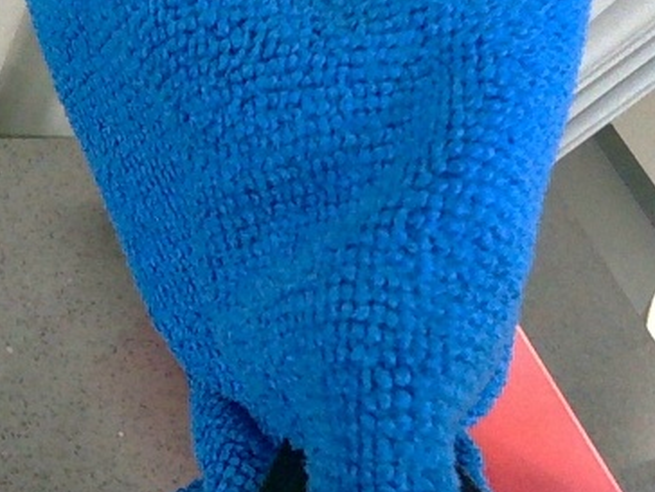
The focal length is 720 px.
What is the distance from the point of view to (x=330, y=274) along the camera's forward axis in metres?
0.077

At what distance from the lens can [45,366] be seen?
0.439 meters

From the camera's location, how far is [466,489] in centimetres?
7.6

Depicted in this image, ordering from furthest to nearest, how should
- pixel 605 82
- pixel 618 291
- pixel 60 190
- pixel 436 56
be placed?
pixel 618 291 > pixel 605 82 > pixel 60 190 > pixel 436 56

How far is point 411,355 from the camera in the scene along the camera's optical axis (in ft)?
0.229

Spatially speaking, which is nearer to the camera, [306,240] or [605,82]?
[306,240]

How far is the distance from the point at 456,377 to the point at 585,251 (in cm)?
104.9

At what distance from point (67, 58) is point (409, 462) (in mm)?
87

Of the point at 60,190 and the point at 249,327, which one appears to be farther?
the point at 60,190

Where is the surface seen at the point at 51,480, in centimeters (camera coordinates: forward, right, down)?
(39.9, -16.0, 13.5)

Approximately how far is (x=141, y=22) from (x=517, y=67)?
2.21 inches

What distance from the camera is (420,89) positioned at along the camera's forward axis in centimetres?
9.2

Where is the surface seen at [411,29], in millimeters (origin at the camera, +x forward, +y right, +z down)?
(97, 11, -28)

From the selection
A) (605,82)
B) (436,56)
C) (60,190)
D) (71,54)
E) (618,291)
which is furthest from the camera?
(618,291)

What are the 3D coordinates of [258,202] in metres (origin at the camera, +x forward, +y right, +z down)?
(0.098, -0.010, -0.006)

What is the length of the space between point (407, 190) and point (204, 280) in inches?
1.45

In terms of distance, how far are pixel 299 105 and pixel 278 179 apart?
0.034ft

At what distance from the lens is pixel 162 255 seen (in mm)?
110

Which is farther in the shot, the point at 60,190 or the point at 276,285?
the point at 60,190

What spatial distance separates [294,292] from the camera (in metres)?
0.082

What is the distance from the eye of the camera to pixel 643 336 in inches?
39.99

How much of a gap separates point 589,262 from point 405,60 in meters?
1.016

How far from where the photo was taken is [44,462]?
0.403 metres
